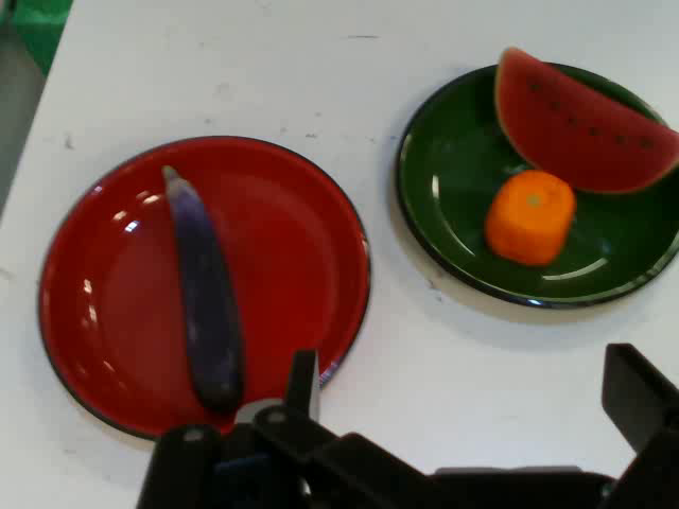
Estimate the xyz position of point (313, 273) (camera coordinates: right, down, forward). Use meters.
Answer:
(-0.021, 0.015, 0.493)

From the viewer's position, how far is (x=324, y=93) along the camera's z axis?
576 mm

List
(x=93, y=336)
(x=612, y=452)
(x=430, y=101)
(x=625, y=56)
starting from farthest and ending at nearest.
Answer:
1. (x=625, y=56)
2. (x=430, y=101)
3. (x=93, y=336)
4. (x=612, y=452)

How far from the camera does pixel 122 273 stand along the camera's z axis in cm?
50.2

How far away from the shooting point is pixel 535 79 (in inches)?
19.14

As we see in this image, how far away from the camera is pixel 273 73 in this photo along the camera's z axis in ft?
1.934

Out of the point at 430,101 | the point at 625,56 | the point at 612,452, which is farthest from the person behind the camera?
the point at 625,56

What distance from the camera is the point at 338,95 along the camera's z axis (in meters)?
0.574

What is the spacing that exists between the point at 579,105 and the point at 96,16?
462 millimetres

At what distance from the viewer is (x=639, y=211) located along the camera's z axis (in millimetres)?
495

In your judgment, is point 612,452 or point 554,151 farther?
point 554,151

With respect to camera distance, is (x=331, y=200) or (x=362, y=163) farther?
(x=362, y=163)

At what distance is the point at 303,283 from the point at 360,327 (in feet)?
0.224

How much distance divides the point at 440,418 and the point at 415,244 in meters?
0.136

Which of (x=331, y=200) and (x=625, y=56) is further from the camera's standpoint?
(x=625, y=56)

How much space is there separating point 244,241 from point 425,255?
14.4 centimetres

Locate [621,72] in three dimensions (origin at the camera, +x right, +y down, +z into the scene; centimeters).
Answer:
(24.7, -16.0, 57.0)

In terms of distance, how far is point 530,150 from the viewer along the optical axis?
508mm

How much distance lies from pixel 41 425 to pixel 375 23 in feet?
1.460

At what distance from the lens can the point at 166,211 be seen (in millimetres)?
524

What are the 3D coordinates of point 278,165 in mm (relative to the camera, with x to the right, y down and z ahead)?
(-49, -71, 514)

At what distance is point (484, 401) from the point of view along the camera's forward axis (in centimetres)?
44.7

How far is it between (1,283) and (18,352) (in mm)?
62
